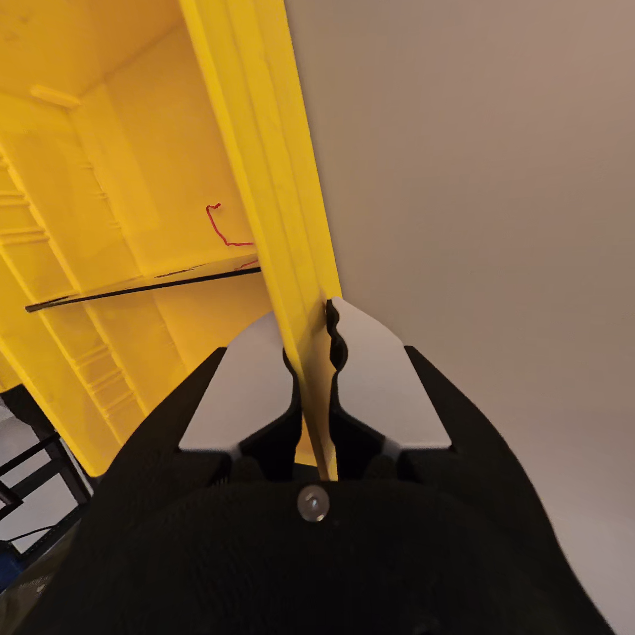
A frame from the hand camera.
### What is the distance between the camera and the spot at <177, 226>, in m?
~0.199 m.

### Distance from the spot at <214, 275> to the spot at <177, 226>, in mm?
~82 mm.

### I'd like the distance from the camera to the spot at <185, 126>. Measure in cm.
~16.8 cm.

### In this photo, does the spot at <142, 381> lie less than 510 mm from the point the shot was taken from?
Yes.

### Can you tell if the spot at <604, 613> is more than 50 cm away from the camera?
No.

